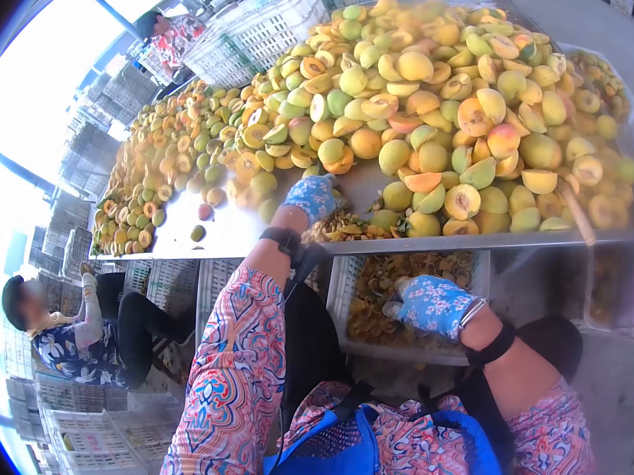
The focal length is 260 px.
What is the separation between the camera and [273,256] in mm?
358

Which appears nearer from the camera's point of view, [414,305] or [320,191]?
[414,305]

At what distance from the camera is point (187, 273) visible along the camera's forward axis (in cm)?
121.6

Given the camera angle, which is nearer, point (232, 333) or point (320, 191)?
point (232, 333)

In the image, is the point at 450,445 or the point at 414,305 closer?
the point at 450,445

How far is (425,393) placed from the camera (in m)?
0.39

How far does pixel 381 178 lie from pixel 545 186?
1.039 ft

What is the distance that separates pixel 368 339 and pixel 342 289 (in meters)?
0.14

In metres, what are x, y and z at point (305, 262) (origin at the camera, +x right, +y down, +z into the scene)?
(-0.019, 0.039, 0.412)

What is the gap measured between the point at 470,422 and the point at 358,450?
122 mm

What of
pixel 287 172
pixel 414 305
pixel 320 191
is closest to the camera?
pixel 414 305

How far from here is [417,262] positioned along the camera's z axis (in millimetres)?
670

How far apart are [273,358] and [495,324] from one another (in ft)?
0.92

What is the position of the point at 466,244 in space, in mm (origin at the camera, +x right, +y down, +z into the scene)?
(216, 9, 337)

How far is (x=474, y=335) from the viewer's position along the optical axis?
246 millimetres

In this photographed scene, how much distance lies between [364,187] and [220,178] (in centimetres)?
48.0

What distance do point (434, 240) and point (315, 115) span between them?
35.8cm

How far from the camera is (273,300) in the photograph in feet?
1.10

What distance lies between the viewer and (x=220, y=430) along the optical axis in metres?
0.18

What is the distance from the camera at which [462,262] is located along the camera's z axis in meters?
0.64

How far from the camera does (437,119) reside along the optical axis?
15.00 inches

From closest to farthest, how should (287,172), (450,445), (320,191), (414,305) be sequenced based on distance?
(450,445) → (414,305) → (320,191) → (287,172)

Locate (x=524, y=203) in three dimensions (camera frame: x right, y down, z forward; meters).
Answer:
(0.325, -0.059, 0.319)
